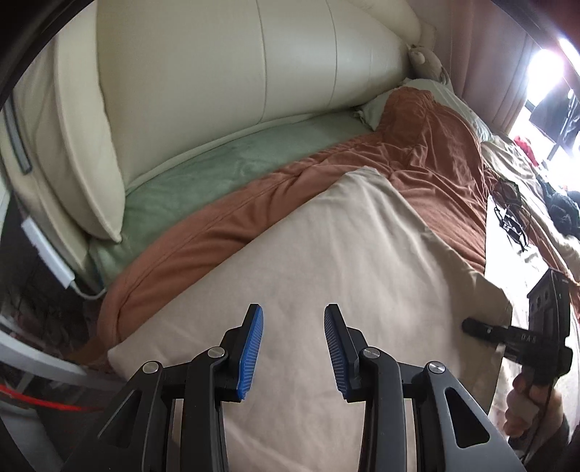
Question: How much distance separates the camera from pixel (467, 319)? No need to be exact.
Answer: Roughly 20 cm

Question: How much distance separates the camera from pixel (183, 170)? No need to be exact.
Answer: Roughly 30 cm

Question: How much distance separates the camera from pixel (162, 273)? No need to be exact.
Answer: Roughly 19 cm

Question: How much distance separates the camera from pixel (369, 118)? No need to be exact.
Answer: Roughly 57 cm

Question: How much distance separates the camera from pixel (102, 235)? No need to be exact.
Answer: Roughly 19 cm

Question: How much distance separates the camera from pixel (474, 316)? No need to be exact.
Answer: Roughly 21 cm

